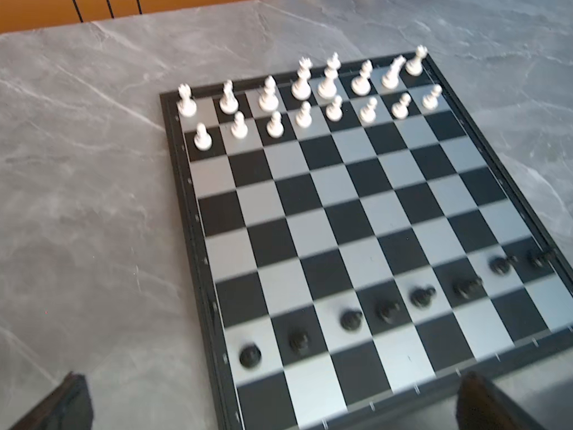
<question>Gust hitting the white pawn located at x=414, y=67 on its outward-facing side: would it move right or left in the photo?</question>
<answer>Left.</answer>
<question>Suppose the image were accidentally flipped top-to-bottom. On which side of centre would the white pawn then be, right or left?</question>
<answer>Right.</answer>
